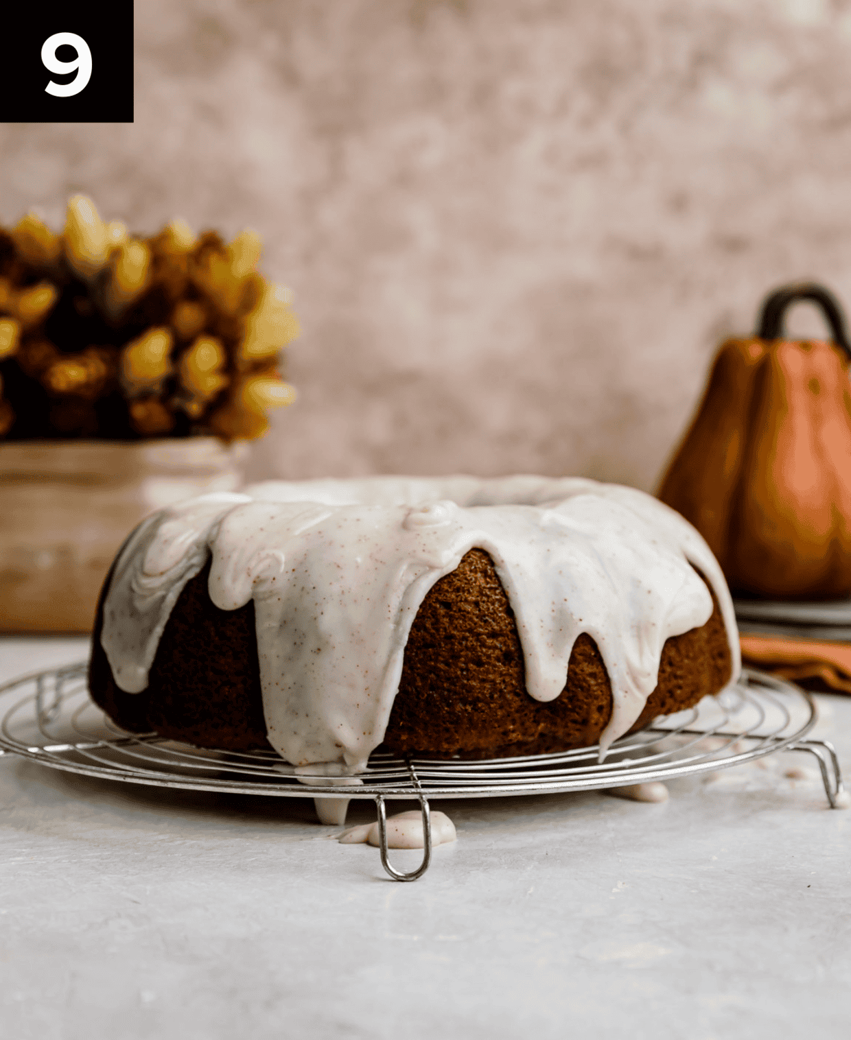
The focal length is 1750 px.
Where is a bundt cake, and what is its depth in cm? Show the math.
Position in the image: (412, 617)
Edges: (95, 627), (729, 606)
Size in the image = √((729 − 95)² + (627 − 606)²) = 634 px
Real size ≈ 24.4 cm
Distance from the camera = focal length × real size / size in the image = 1750 × 24.4 / 634 = 67.4 cm
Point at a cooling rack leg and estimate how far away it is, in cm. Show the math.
Position in the image: (425, 840)
Edges: (382, 794), (410, 880)
Size in the image = √((410 − 382)² + (880 − 794)²) = 90 px
Real size ≈ 3.1 cm
Distance from the camera = focal length × real size / size in the image = 1750 × 3.1 / 90 = 60.3 cm
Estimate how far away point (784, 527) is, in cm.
98.0
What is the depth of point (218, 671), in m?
0.674
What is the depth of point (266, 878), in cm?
61.1
